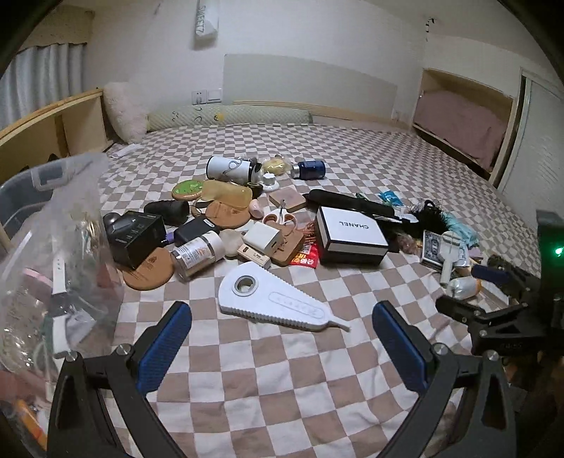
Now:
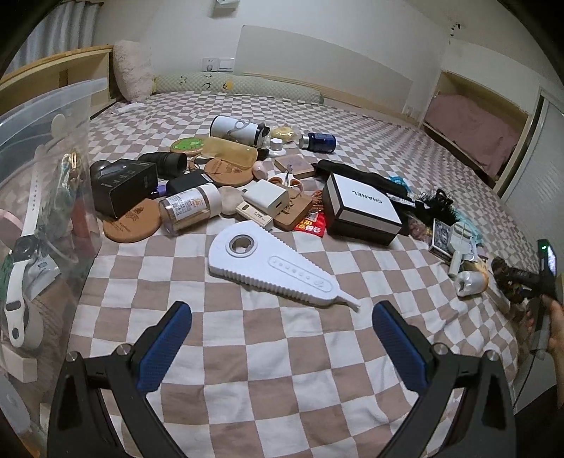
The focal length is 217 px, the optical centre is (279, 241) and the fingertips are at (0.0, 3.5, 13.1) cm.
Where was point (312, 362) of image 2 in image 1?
[310, 377]
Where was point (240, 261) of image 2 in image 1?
[245, 299]
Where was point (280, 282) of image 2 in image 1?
[279, 314]
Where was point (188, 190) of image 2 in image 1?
[193, 240]
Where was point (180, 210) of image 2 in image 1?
[189, 259]
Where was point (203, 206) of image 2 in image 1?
[209, 253]
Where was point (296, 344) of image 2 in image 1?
[296, 363]
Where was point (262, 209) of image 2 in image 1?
[260, 250]
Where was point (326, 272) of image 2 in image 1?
[318, 301]
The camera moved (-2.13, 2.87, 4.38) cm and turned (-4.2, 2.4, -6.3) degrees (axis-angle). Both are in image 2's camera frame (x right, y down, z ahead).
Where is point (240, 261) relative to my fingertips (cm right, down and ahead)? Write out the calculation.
Same point in image 1: (245, 299)
Lens distortion: too large to triangulate
Depth by eye ≈ 23.9 cm
Right of the camera = (x - centre x) · depth / focal length = (240 - 279) · 23.9 / 217 = -4.3 cm
Down from the camera = (y - centre y) · depth / focal length = (261 - 241) · 23.9 / 217 = 2.2 cm
Offset = (right, down, depth) - fingertips = (-4.3, 2.2, 23.9) - (0.0, 3.5, 13.1) = (-4.3, -1.3, 10.8) cm
Is that point where the fingertips would close? no
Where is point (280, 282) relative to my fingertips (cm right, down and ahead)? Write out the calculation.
Same point in image 1: (279, 314)
Lens distortion: small
With the camera's turn undone = (279, 314) rotated by (4.2, -2.4, 6.3) degrees = (263, 296)
Parallax in x = 263 - 280 = -17 px
Pixels from centre = 263 - 279 = -16 px
Depth = (focal length · move right - pixels from centre · move ahead) / parallax = (217 · (-2.13) - (-16) · 4.38) / (-17) = (-462.21 - (-70.08)) / (-17) = -392.13 / (-17) = 23.1 cm
Right of the camera = (x - centre x) · depth / focal length = (280 - 279) · 23.1 / 217 = 0.1 cm
Down from the camera = (y - centre y) · depth / focal length = (282 - 241) · 23.1 / 217 = 4.4 cm
Offset = (right, down, depth) - fingertips = (0.1, 4.4, 23.1) - (0.0, 3.5, 13.1) = (0.1, 0.9, 10.0) cm
Is that point where the fingertips would close? no
